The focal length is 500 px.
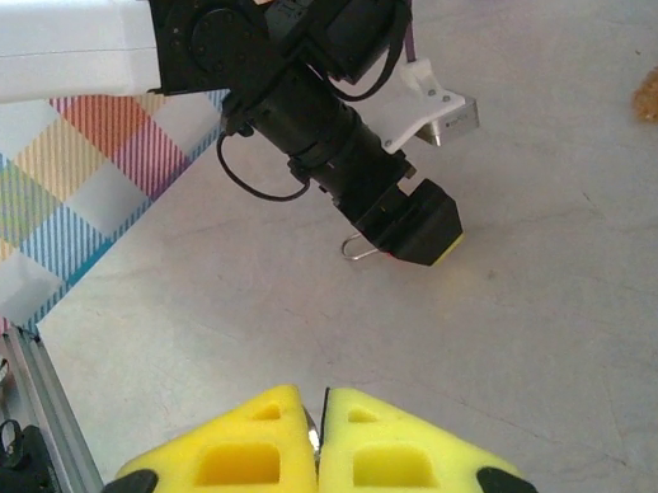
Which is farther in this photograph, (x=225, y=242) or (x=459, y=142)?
(x=225, y=242)

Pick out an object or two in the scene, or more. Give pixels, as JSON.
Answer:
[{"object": "key", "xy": [319, 430]}]

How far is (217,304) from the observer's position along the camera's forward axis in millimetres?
526

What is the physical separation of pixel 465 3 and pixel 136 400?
0.621m

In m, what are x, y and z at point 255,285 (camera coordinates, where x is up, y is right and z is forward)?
(-0.040, -0.076, 0.516)

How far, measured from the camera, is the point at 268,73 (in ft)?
0.953

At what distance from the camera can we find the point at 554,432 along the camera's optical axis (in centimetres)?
31.9

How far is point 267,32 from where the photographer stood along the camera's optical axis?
0.924ft

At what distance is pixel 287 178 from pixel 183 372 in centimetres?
25.2

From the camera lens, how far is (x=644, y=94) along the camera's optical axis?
40.1 cm

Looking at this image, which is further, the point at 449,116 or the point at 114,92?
the point at 449,116

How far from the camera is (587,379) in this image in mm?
328

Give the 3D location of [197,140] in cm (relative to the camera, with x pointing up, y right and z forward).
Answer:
(16.8, -20.8, 77.6)

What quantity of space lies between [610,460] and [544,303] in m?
0.110

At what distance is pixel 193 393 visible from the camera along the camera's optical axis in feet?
1.542

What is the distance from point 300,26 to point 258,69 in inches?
1.51

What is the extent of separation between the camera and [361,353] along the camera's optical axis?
1.356 ft

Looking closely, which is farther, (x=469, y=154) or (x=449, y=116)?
(x=469, y=154)
